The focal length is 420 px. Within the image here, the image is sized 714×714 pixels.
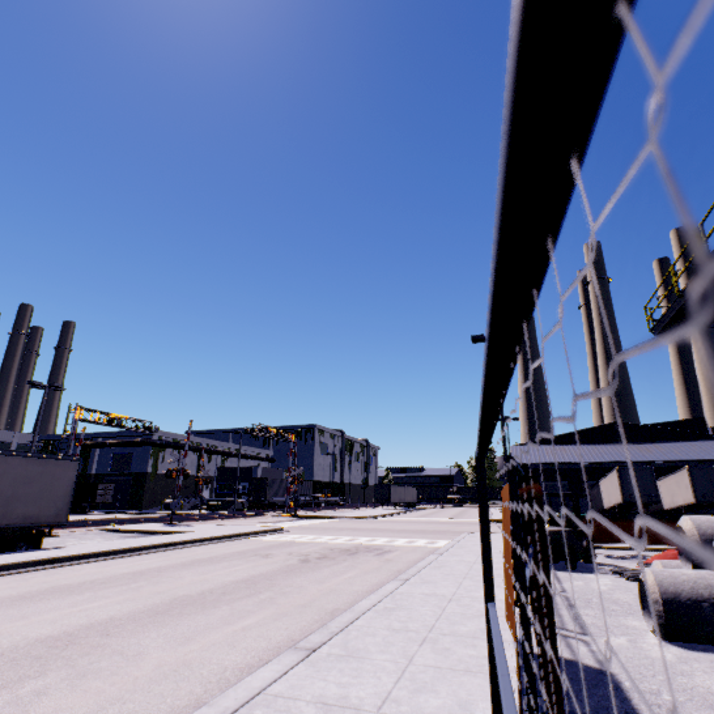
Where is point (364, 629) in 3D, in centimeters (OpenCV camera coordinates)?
(12, 413, 619)

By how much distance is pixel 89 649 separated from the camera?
20.6 ft

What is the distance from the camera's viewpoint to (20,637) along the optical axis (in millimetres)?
6823

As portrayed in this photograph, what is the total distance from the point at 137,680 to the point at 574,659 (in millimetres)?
5603

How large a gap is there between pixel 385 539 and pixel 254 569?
1059cm

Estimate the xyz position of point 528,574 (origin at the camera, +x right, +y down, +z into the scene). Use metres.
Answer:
(1.07, 1.35, 2.50)

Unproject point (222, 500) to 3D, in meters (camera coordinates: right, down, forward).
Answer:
(-19.15, 20.79, 60.59)

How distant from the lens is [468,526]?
31610 mm

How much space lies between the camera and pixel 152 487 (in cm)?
5837

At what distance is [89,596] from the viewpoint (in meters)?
9.52

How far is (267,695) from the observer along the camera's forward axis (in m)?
4.17

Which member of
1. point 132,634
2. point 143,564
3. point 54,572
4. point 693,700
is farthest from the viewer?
point 143,564

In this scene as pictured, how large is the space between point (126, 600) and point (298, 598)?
3.70 meters

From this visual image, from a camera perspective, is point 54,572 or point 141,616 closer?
point 141,616

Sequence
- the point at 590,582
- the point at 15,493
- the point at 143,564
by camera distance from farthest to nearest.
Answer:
the point at 15,493 → the point at 143,564 → the point at 590,582

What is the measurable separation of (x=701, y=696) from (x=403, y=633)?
3.53 m

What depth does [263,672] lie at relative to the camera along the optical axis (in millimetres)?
4638

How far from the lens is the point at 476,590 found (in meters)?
8.73

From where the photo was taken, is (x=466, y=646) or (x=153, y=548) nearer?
(x=466, y=646)

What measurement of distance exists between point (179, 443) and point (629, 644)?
6390 cm

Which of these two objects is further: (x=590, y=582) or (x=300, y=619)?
(x=590, y=582)

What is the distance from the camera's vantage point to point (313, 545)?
19.1m

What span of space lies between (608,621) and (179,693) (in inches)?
268
